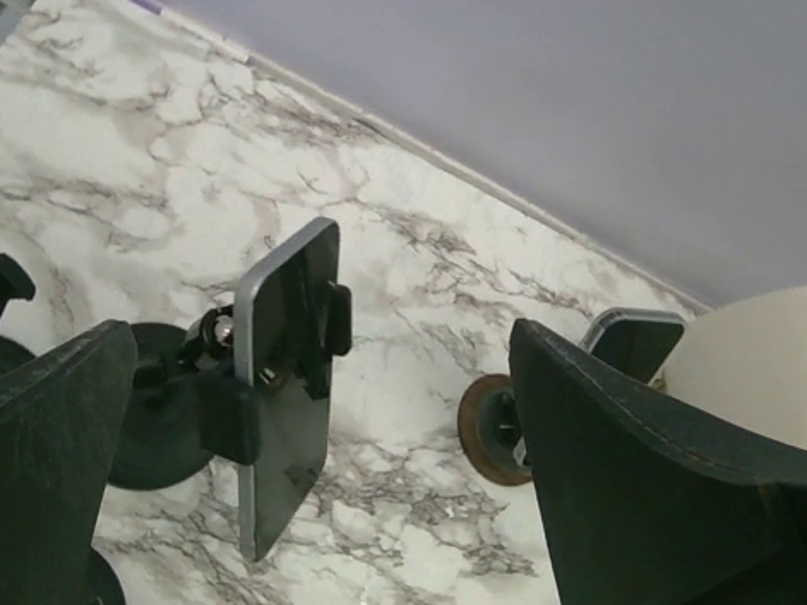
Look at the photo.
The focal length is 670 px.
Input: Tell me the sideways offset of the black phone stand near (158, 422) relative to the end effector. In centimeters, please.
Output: Left by 12.1 cm
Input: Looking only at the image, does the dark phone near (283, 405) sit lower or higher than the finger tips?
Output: Lower
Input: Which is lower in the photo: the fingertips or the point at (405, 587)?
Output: The point at (405, 587)
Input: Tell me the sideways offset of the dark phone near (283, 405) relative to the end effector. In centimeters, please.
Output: Left by 2.1 cm
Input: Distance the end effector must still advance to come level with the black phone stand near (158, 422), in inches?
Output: 4.6 in
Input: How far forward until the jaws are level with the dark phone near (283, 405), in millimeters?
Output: 45 mm
